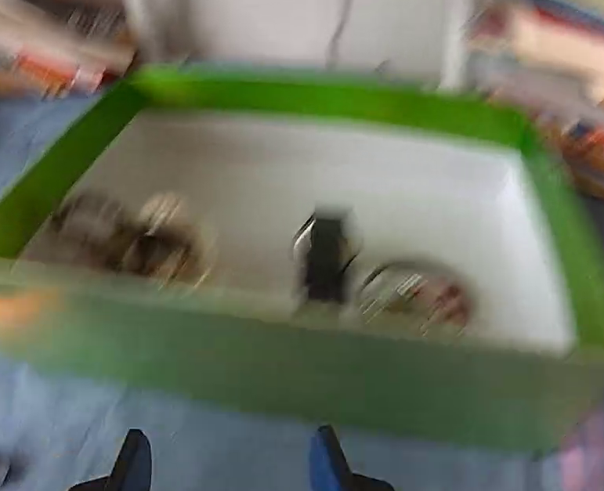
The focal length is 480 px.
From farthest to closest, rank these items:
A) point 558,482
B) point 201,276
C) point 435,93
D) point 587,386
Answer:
1. point 435,93
2. point 201,276
3. point 558,482
4. point 587,386

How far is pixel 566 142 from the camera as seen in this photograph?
0.316 meters

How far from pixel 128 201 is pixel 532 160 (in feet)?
0.864

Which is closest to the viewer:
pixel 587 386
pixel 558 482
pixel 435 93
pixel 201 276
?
pixel 587 386

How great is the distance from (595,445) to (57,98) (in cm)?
54.8

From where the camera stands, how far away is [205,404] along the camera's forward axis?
20.2cm

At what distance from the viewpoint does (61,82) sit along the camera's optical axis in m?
0.458

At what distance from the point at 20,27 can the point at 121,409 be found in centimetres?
43.1

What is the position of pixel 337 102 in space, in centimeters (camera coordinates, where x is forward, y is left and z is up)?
(31.0, -2.5, 9.5)

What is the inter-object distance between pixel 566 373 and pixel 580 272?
6.3cm

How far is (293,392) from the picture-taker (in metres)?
0.182

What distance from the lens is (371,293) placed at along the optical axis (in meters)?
0.254

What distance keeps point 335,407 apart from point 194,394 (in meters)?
0.062

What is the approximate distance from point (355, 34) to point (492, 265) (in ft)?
1.204

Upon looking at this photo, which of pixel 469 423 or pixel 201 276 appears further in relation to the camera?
pixel 201 276

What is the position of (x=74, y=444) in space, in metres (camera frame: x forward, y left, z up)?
(0.184, 0.100, -0.087)

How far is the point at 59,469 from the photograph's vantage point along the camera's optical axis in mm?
174

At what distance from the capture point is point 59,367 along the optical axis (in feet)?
0.679

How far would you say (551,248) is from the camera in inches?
8.98

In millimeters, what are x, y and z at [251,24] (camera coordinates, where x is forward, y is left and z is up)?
(548, 53, 273)

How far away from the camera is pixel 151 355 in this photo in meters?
0.181

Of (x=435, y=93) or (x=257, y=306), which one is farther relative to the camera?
(x=435, y=93)

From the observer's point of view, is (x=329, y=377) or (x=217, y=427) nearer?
(x=329, y=377)
